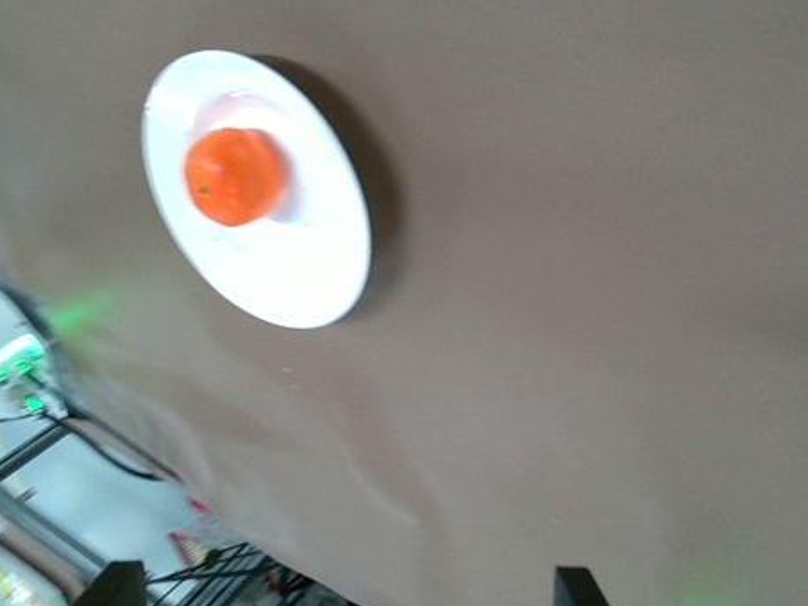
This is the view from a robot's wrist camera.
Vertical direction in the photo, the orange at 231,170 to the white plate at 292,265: down.
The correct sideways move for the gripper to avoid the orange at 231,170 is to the right.
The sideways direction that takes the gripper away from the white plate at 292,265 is right.
